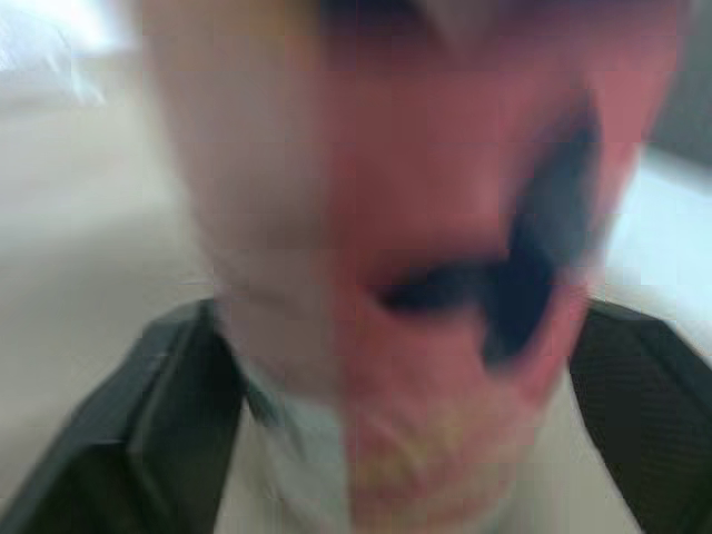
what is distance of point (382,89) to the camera The camera is 4.9 centimetres from point (382,89).
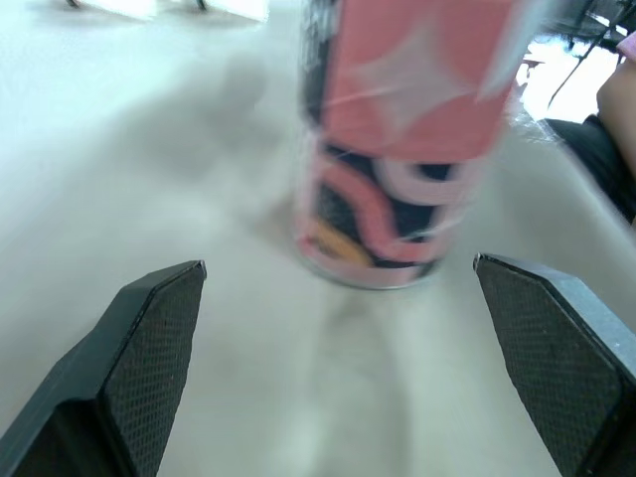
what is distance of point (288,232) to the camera The camera is 15.3 centimetres from point (288,232).
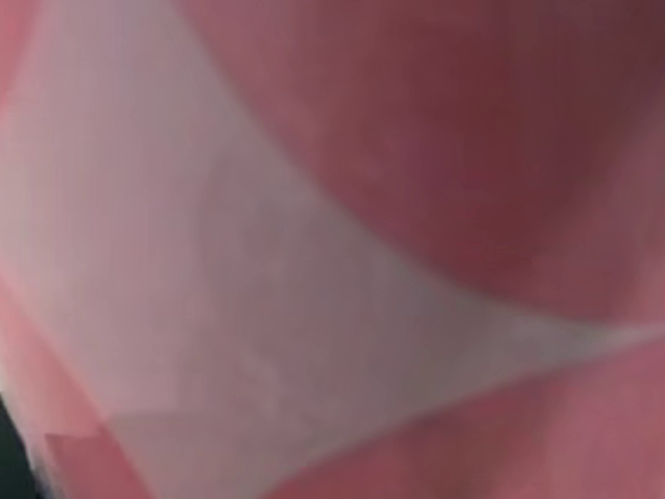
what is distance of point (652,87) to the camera The camera is 4.6 centimetres from point (652,87).
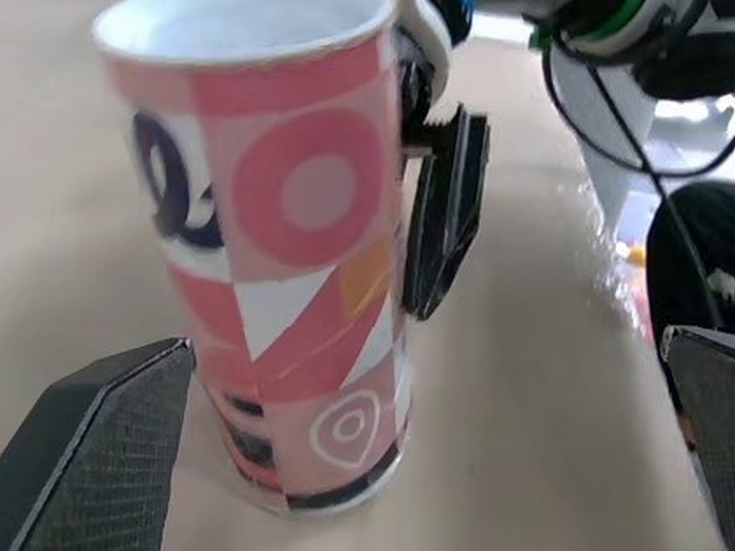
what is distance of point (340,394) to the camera The camera is 19.0 centimetres from point (340,394).
